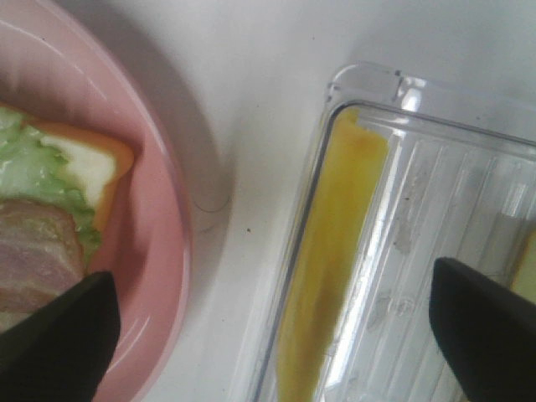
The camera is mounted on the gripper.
end effector lateral offset to the pink plate at (x=59, y=74): 8.1 cm to the left
forward distance from the gripper tips along the gripper's axis to the pink plate at (x=59, y=74): 7.1 cm
